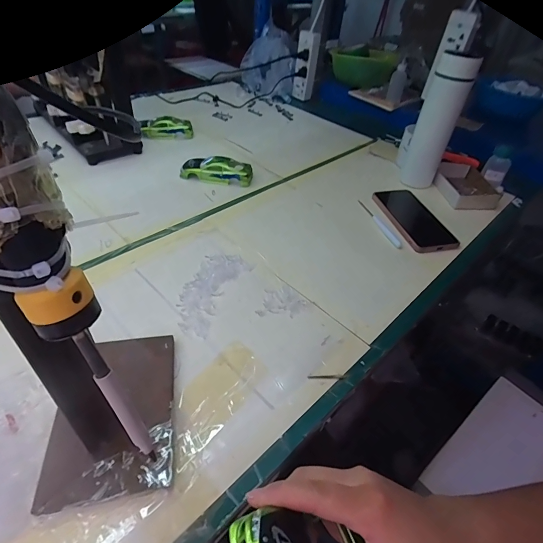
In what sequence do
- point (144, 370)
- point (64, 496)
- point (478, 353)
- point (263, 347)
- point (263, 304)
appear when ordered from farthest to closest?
point (478, 353) → point (263, 304) → point (263, 347) → point (144, 370) → point (64, 496)

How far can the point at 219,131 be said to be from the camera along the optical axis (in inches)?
31.79

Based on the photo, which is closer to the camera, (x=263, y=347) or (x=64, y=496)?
(x=64, y=496)

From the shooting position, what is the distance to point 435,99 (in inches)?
22.81

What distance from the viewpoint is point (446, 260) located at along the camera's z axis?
0.543m

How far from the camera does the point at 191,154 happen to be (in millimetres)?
708

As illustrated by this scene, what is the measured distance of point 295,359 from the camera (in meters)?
0.387

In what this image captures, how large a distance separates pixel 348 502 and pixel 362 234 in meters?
0.418

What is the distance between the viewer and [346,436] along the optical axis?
842mm

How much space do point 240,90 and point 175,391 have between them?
923 millimetres

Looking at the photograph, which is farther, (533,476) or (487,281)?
(487,281)

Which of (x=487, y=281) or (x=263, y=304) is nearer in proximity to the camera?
(x=263, y=304)

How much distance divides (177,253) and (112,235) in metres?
0.099

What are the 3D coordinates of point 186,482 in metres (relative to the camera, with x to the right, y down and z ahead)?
(-0.069, 0.172, 0.289)

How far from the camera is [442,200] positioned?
660 mm

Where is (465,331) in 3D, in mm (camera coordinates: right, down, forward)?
(561, 173, 1025)

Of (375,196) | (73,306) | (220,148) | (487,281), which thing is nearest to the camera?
(73,306)

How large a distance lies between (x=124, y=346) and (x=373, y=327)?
0.924 ft

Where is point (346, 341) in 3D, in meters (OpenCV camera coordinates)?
(0.087, 0.081, 0.410)

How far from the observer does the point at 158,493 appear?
0.916 feet

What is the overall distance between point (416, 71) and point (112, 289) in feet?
3.272

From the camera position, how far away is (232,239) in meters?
0.529

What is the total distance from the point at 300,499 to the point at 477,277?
1087 millimetres
